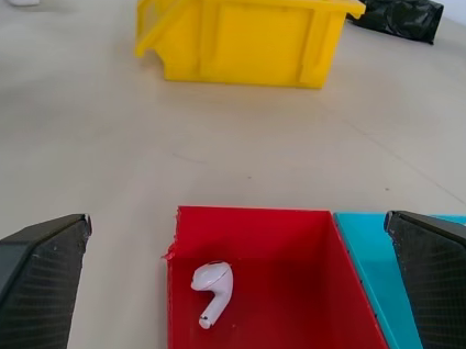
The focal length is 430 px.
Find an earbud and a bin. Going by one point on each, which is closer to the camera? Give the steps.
Earbud: pixel (211, 277), depth ≈ 19.2 cm
Bin: pixel (223, 21), depth ≈ 33.8 cm
Depths: 19.2 < 33.8
Closer to the camera: earbud
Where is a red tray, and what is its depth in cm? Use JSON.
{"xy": [297, 323], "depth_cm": 19.5}
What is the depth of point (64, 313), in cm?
8.5
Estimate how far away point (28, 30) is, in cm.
42.4
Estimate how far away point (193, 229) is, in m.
0.203
